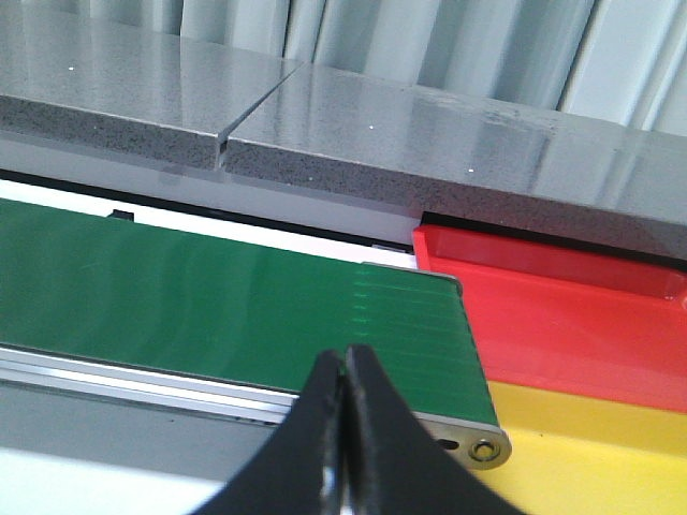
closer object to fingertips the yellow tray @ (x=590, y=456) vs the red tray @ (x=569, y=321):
yellow tray
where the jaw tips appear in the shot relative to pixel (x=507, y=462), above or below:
above
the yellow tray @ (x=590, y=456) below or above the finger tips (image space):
below
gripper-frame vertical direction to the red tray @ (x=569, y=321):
down
